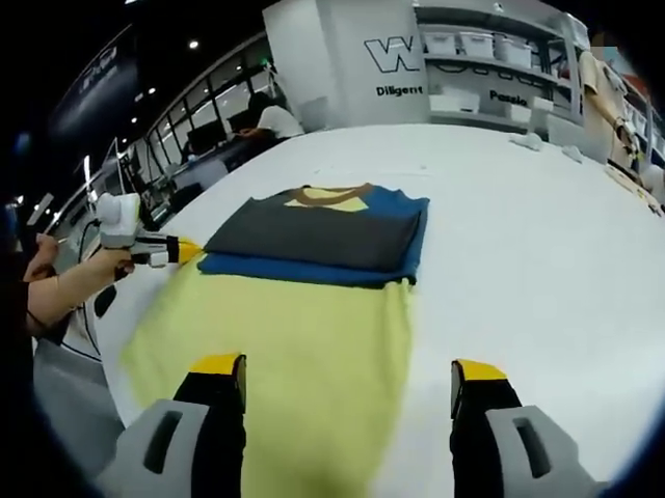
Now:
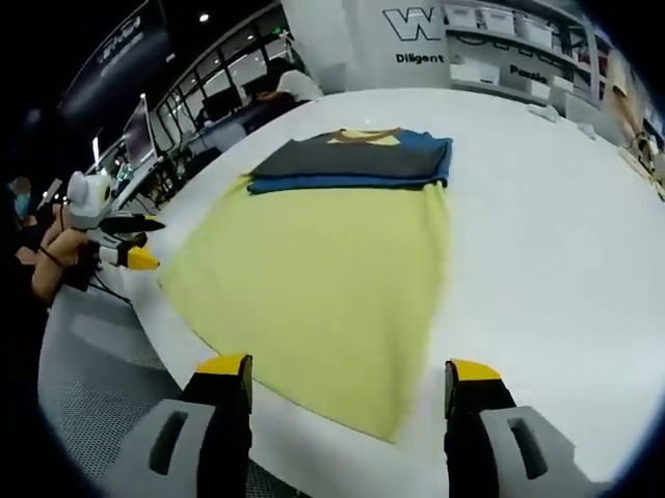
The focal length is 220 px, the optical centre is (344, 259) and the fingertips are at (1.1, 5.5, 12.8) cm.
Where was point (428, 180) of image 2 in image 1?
[392, 275]
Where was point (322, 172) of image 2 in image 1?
[275, 254]
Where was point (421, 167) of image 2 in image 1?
[385, 254]
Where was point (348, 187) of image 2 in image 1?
[301, 280]
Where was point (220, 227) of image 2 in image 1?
[172, 310]
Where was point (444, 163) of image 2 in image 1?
[414, 245]
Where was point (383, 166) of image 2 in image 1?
[343, 249]
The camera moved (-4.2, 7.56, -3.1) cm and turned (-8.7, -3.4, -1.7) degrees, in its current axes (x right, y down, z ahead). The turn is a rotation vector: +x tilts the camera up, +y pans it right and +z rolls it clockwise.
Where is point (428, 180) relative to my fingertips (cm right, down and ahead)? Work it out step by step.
Same point in image 1: (392, 275)
Lens distortion: too large to triangulate
Estimated depth ≈ 22.4 cm
Right of the camera ≈ 9.5 cm
Down from the camera ≈ -9.1 cm
Offset = (right, down, depth) − fingertips = (9.5, -9.1, 22.4) − (1.1, 5.5, 12.8) = (8.4, -14.6, 9.6) cm
If I closed now, would that point be between the fingertips? no
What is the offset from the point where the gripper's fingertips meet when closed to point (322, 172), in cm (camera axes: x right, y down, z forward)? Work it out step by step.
Same point in image 1: (275, 254)
Lens distortion: too large to triangulate
Estimated depth ≈ 28.8 cm
Right of the camera ≈ -3.1 cm
Down from the camera ≈ -12.2 cm
Offset = (right, down, depth) − fingertips = (-3.1, -12.2, 28.8) − (1.1, 5.5, 12.8) = (-4.2, -17.7, 16.0) cm
If I closed now, would that point be between the fingertips? no
